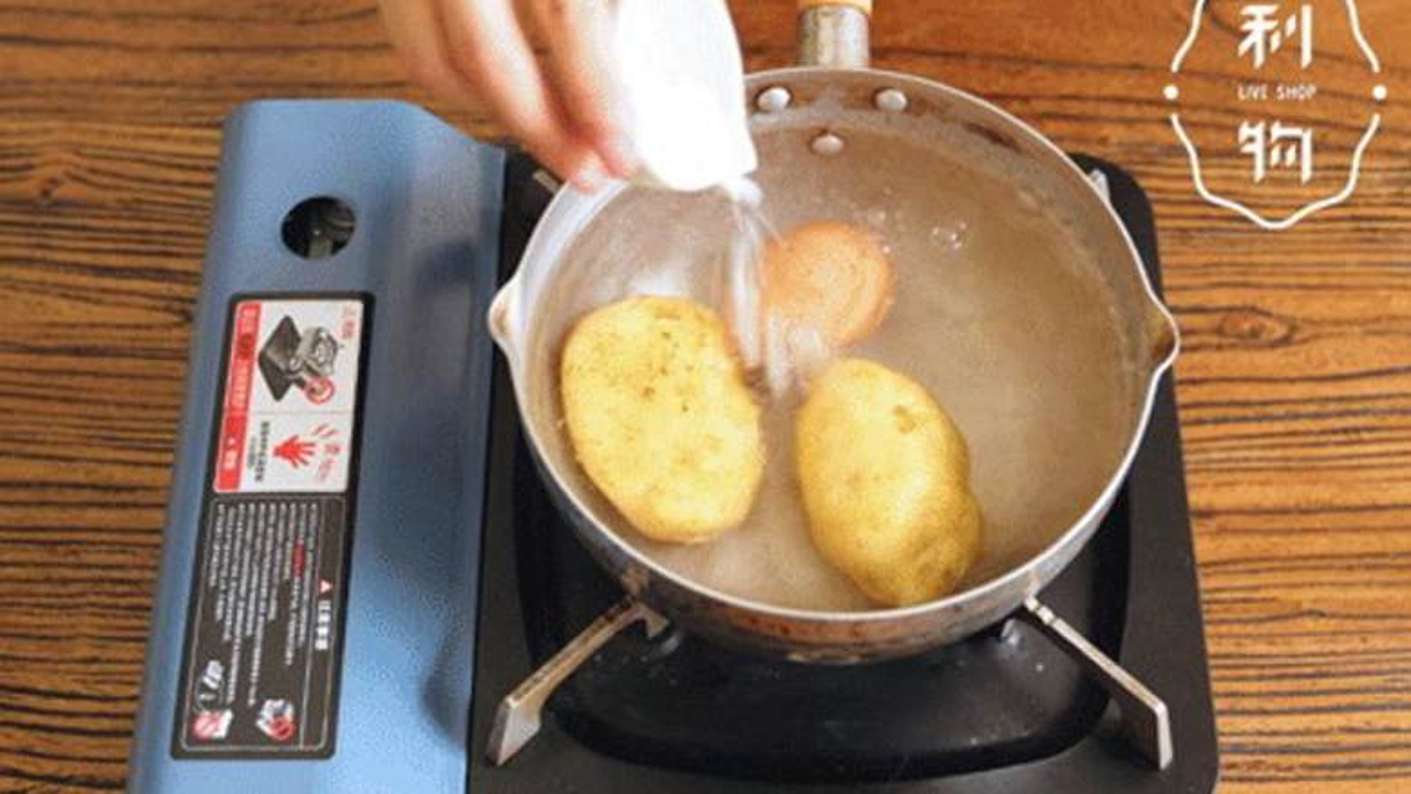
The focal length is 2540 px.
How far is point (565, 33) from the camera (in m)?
0.749
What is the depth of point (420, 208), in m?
0.889
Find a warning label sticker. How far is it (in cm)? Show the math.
Pixel: (274, 536)
Edges: (248, 756), (303, 301)
Span in the image = sqrt((303 - 248)^2 + (756 - 301)^2) = 458 px
Actual span ≈ 15.0 cm
Distance from the camera = focal length * actual span / span in the image = 2540 * 15.0 / 458 = 83.2 cm
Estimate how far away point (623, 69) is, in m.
0.760
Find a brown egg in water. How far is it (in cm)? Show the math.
Pixel: (827, 281)
Edges: (762, 259), (890, 301)
Span in the image = sqrt((890 - 762)^2 + (301 - 259)^2) = 135 px
Actual span ≈ 4.5 cm
Distance from the camera = focal length * actual span / span in the image = 2540 * 4.5 / 135 = 84.7 cm
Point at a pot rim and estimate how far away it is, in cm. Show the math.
Pixel: (977, 594)
Edges: (494, 333), (1151, 409)
Span in the image = sqrt((1151 - 494)^2 + (409 - 333)^2) = 661 px
Actual span ≈ 20.3 cm
Distance from the camera = focal length * actual span / span in the image = 2540 * 20.3 / 661 = 78.0 cm
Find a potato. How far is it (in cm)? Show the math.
Pixel: (662, 416)
Edges: (614, 304), (715, 536)
Span in the image = sqrt((715 - 614)^2 + (536 - 304)^2) = 253 px
Actual span ≈ 8.1 cm
Distance from the camera = focal length * actual span / span in the image = 2540 * 8.1 / 253 = 81.3 cm
